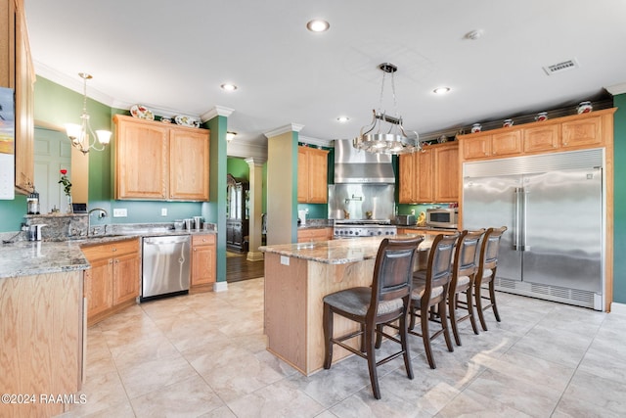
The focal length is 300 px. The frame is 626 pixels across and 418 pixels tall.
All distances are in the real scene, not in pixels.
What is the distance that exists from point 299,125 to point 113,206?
122 inches

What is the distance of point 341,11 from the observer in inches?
86.7

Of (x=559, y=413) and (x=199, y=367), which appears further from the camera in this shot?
(x=199, y=367)

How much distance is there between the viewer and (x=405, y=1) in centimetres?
210

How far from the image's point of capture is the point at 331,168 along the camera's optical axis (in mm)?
6613

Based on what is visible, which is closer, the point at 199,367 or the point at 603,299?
the point at 199,367

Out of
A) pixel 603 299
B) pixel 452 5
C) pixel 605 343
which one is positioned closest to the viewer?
pixel 452 5

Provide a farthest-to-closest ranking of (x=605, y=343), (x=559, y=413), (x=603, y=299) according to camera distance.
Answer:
(x=603, y=299) → (x=605, y=343) → (x=559, y=413)

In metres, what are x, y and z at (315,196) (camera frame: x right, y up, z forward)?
(0.05, 0.27, 6.29)

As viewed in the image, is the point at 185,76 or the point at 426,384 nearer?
the point at 426,384

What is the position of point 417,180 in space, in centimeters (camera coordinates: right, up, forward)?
(205, 56, 588)

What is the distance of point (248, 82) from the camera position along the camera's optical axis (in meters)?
3.48

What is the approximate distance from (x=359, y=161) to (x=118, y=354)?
5.09m

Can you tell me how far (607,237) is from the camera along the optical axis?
3.59 meters

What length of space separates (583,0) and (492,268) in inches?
93.2

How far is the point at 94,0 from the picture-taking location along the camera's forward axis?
210 centimetres

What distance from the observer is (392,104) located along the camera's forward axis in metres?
4.18

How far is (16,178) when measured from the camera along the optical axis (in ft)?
5.87

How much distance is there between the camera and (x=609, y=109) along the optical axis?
11.7 ft

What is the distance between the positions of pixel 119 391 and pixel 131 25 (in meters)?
2.71

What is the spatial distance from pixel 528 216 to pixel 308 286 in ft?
12.0

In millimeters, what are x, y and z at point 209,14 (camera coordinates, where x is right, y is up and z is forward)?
(-778, 1467, 2256)

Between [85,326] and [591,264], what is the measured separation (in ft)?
17.0
